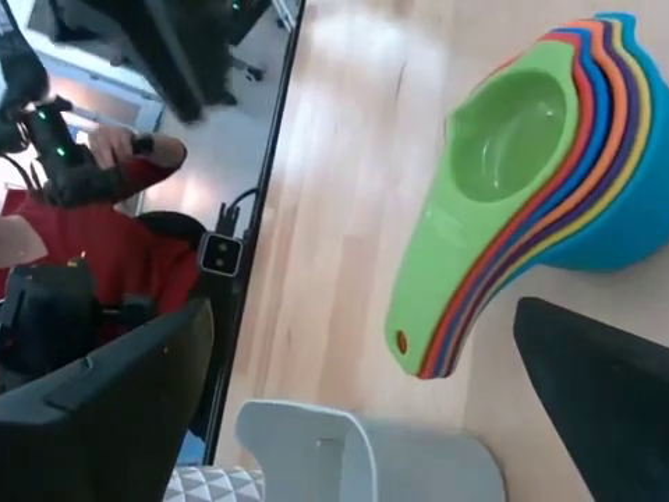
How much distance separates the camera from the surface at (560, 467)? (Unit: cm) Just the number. 18.6
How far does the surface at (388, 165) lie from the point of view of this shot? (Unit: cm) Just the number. 34.5
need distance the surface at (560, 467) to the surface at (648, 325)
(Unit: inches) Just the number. 2.6
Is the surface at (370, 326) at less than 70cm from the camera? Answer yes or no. Yes
